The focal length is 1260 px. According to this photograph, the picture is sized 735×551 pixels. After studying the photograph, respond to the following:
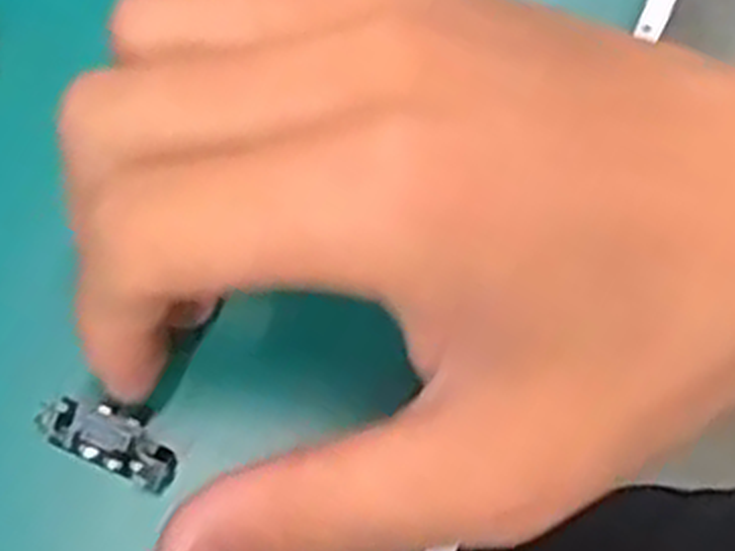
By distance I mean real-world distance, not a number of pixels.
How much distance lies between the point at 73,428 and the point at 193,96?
2.77 inches

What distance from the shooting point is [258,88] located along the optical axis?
19.8cm

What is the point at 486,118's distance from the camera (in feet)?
0.617

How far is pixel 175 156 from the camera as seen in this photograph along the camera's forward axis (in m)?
0.196

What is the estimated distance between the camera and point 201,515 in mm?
212

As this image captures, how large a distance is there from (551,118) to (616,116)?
13 mm

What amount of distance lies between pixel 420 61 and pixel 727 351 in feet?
0.223

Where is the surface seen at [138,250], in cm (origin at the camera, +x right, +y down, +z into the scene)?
(-3.5, -0.4, 19.2)

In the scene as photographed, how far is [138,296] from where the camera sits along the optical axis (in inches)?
7.71

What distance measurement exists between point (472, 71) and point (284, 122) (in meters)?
0.030

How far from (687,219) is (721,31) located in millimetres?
599

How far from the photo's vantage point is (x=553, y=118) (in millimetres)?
194

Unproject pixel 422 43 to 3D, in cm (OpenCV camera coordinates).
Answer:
(0.9, -3.7, 19.8)

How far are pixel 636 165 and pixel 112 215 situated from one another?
0.082 meters

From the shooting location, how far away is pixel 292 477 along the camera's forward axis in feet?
0.690

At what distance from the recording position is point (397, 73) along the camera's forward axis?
0.634 ft

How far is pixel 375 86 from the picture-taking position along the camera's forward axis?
7.57 inches

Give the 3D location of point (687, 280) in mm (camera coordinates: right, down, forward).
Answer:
(50, 1, 201)
